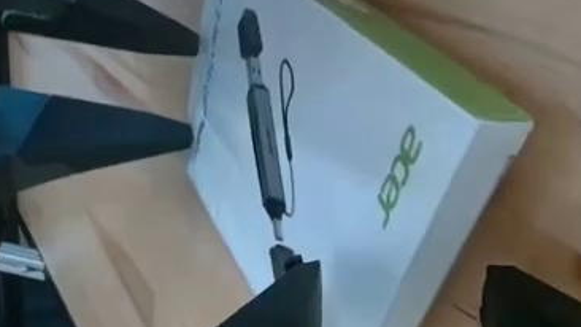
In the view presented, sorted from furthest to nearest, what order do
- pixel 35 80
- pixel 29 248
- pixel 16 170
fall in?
1. pixel 29 248
2. pixel 35 80
3. pixel 16 170

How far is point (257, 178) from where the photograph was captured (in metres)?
0.14

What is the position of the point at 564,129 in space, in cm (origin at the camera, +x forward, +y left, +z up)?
(8.7, -4.9, 0.6)

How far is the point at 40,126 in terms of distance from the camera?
16.9 centimetres

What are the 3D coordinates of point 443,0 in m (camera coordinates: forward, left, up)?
(0.106, -0.032, 0.034)

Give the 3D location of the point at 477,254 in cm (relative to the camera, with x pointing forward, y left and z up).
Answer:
(10.5, -4.0, -1.9)

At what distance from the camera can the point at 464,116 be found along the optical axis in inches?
3.21

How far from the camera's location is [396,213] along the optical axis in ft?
0.31

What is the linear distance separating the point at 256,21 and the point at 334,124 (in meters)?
0.05

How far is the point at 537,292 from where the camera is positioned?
0.264 feet

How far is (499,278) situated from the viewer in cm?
9.0

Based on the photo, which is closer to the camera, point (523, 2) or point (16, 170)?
point (523, 2)

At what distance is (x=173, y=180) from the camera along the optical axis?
225 millimetres

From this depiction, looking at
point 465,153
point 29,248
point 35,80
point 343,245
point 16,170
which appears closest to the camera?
point 465,153

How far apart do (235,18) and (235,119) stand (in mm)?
28

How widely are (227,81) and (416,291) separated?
87 millimetres

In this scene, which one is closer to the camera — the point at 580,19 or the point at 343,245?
the point at 580,19

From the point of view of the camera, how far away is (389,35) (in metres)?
0.11

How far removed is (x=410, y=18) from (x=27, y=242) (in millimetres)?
497

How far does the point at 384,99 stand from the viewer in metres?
0.10

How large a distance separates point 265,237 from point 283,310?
57 mm

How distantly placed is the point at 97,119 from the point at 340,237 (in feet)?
0.34
